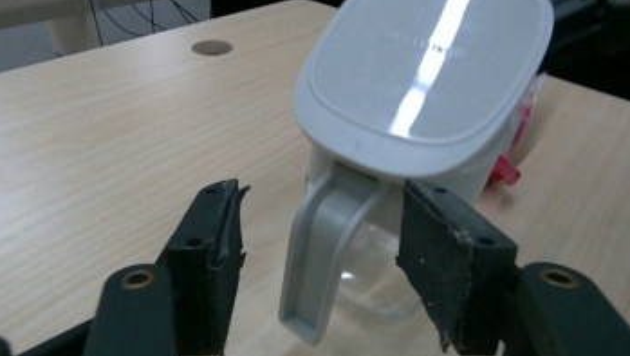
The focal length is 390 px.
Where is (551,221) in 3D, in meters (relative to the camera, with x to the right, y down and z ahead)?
(0.164, 0.030, 0.282)

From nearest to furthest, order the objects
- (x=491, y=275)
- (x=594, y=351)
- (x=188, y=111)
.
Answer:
(x=594, y=351), (x=491, y=275), (x=188, y=111)

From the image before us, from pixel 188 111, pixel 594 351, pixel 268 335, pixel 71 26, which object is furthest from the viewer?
pixel 71 26

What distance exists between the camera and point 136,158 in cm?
29.3

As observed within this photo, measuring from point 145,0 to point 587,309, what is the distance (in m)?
1.88

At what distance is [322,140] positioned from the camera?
0.470 feet

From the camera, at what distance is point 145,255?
22.3 centimetres

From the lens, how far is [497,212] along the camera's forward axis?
283 millimetres

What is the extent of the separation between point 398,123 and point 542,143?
0.28 metres

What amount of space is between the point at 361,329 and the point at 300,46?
39.2 centimetres

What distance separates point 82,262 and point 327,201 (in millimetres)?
160

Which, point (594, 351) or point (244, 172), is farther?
point (244, 172)

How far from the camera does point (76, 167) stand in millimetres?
278

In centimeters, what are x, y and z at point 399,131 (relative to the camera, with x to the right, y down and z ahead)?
(3.0, -1.7, 14.0)

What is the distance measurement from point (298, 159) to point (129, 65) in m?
0.24

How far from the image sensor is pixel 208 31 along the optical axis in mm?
515

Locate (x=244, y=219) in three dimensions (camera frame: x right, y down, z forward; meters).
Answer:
(-0.046, 0.027, 0.253)

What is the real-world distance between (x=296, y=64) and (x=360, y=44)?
1.012ft

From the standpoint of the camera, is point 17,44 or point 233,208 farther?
point 17,44

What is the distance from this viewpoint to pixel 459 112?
14.0 centimetres

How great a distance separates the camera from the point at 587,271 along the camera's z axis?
249mm

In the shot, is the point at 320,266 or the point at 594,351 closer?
the point at 594,351

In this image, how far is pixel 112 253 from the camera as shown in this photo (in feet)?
0.73
